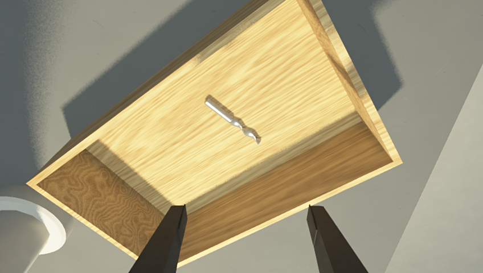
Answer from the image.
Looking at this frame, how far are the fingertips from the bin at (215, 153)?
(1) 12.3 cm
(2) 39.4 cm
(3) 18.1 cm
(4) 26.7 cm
1
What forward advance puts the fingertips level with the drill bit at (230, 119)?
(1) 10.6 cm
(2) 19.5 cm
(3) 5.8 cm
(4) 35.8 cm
1
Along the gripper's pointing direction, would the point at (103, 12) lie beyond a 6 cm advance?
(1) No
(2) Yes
2
